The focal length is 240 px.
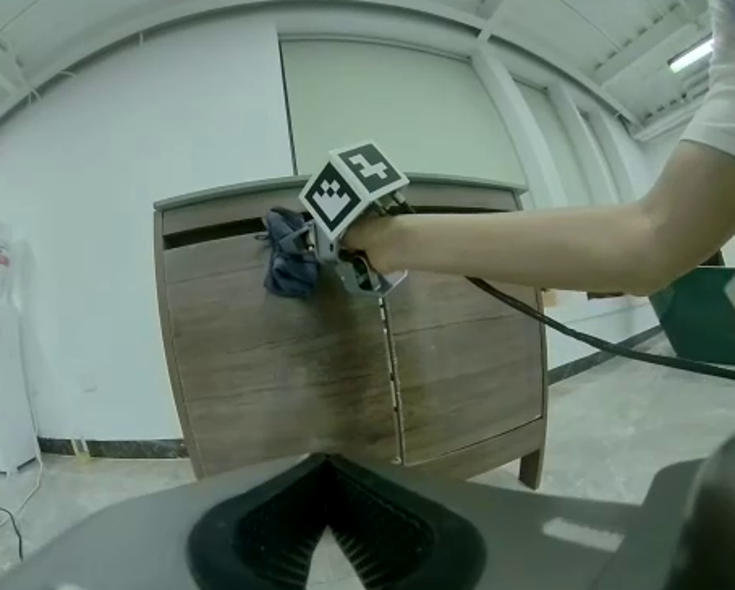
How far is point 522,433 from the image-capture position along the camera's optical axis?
465mm

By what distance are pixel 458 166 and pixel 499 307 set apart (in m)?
1.248

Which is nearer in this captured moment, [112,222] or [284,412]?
[284,412]

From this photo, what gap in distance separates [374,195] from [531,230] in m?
0.152

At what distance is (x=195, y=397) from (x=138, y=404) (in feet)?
2.589

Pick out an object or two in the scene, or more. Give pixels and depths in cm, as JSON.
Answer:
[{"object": "locker", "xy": [287, 383], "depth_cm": 36.2}]

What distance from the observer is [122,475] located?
18.81 inches

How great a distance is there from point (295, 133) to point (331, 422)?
1402mm

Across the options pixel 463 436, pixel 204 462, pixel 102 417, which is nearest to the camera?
pixel 204 462

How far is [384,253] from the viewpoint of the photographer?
0.276 meters

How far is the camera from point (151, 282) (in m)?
0.754

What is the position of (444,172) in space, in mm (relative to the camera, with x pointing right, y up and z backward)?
(451, 703, -1374)

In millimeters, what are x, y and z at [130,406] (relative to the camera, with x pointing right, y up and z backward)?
(-981, -436, -649)

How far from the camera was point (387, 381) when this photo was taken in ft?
1.344

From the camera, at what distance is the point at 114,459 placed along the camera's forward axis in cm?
56.1

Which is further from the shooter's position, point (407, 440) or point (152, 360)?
point (152, 360)

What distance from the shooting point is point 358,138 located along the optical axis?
1.274 meters

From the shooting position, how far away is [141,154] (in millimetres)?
794
